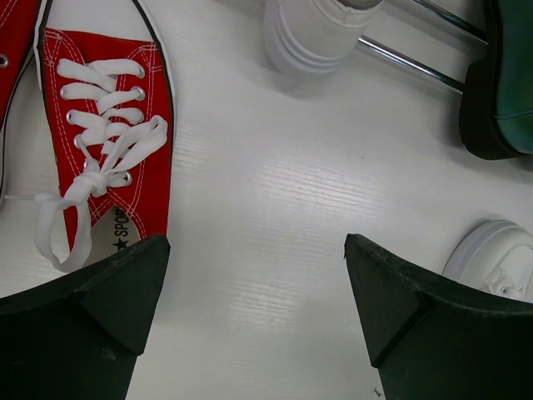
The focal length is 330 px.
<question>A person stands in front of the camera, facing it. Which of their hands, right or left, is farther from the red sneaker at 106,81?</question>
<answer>Left</answer>
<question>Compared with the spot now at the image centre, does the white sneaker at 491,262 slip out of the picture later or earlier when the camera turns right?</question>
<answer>Later</answer>
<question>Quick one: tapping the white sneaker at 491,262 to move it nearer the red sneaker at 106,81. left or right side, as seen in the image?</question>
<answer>Right</answer>
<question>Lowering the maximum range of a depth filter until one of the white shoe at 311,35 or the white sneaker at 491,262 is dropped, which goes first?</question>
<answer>The white sneaker</answer>
